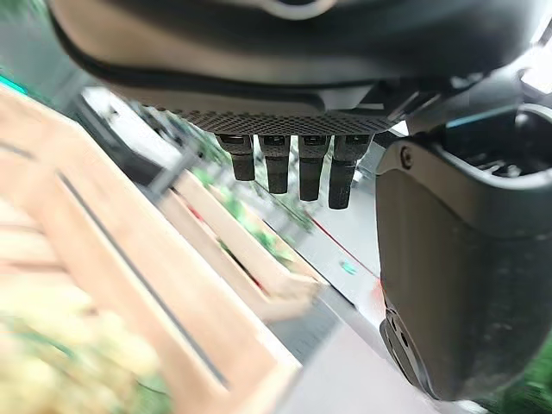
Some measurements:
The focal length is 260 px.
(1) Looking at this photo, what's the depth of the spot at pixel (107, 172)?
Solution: Maybe 13.0 inches.
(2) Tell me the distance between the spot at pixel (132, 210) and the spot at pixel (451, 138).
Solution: My estimate is 13.3 inches.
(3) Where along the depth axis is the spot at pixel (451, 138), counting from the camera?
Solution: It's about 2.0 inches away.
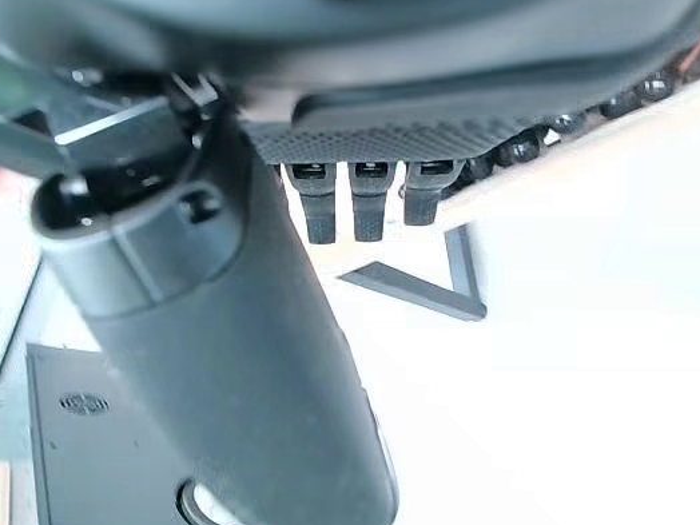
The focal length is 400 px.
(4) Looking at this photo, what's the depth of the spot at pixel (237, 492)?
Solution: Maybe 2.7 inches.
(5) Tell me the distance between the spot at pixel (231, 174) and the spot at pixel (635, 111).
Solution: My estimate is 7.5 inches.
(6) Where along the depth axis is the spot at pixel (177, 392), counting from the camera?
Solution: It's about 2.2 inches away.
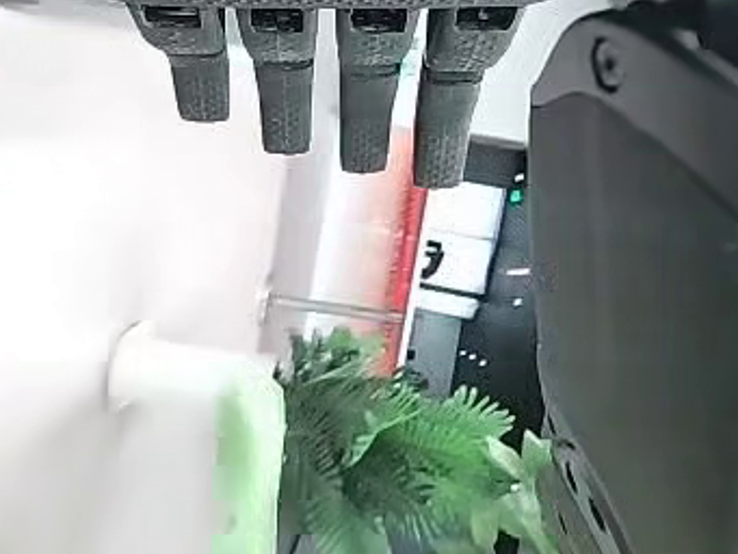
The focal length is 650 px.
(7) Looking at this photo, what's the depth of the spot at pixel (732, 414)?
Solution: Maybe 2.4 inches.
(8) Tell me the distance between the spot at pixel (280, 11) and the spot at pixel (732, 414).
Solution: My estimate is 3.7 inches.
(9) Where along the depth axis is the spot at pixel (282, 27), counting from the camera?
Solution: It's about 4.8 inches away.
